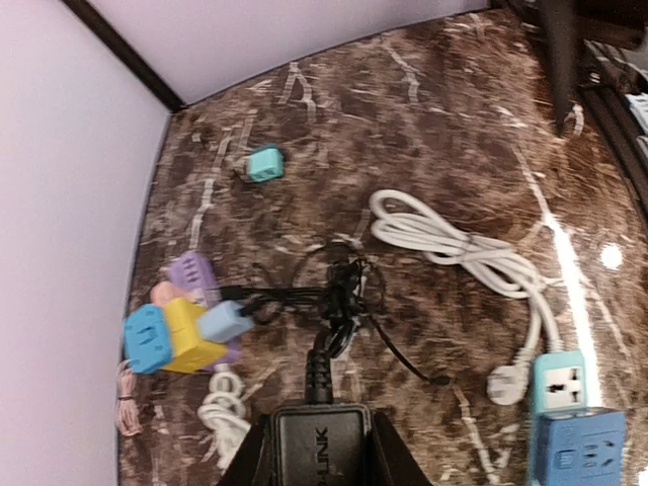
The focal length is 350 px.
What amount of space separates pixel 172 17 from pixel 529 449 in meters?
0.850

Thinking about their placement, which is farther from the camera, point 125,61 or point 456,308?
point 125,61

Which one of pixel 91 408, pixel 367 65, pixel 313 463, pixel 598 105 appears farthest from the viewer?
pixel 367 65

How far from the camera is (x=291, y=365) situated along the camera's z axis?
1.188ft

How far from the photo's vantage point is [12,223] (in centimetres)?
35.4

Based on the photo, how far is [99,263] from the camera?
0.494 metres

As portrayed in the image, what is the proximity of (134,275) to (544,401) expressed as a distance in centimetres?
58.1

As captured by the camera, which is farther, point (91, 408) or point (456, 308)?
point (91, 408)

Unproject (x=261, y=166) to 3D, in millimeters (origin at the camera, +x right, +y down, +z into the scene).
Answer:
(-74, -107, 466)

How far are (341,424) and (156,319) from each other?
29.2 cm

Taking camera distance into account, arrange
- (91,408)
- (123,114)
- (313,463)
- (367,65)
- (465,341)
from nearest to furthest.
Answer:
(313,463)
(465,341)
(91,408)
(367,65)
(123,114)

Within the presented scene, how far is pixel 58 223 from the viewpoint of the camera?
43.0cm

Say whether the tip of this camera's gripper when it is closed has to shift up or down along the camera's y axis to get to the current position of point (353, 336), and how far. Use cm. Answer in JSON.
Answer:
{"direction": "down", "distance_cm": 3.9}

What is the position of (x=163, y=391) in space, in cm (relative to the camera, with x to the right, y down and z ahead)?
(-20.5, 19.8, 41.0)

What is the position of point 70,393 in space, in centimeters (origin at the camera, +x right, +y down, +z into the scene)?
(-35.4, 21.5, 38.3)

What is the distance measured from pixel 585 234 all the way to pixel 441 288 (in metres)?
0.171

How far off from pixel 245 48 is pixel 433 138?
0.459 metres

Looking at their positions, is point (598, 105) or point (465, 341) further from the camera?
point (598, 105)

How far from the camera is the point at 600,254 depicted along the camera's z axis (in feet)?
0.897

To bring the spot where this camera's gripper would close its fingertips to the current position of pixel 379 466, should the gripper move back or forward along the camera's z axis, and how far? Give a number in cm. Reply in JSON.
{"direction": "back", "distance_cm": 2.7}

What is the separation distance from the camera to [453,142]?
15.49 inches

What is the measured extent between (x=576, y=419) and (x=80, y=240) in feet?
2.093

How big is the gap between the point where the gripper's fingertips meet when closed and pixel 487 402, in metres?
0.254

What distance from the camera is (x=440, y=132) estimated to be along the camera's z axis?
40.6cm

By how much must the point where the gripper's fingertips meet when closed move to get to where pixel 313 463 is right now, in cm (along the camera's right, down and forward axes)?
(-0.3, 0.0, -1.8)

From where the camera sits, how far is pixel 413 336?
325mm

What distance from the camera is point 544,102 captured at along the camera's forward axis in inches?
14.26
